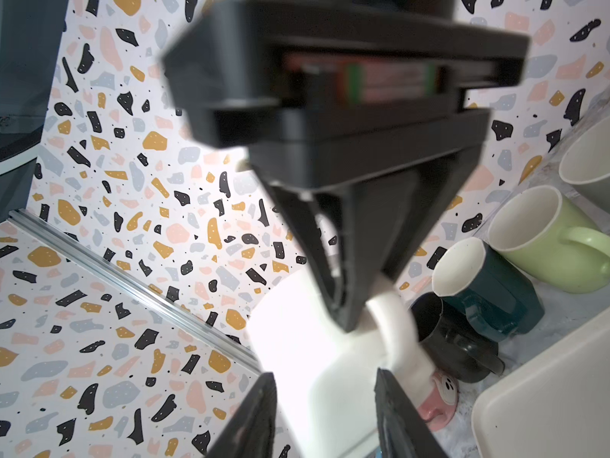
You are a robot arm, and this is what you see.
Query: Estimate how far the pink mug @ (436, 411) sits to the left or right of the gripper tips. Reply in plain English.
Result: 14.7 cm to the right, approximately.
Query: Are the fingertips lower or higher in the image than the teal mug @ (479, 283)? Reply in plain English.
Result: The fingertips are lower in the image.
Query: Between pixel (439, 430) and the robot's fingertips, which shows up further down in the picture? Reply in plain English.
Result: Pixel (439, 430) is further down in the picture.
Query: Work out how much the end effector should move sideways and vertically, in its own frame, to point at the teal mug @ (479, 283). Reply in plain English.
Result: It's 17.6 cm to the right and 8.2 cm down in the gripper's frame.
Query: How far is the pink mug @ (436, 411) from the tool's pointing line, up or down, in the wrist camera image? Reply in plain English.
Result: Approximately 24.8 cm down.
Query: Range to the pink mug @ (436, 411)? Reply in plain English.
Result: 33.6 cm.
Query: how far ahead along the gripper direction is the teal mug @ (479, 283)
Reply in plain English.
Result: Still 17.5 cm.
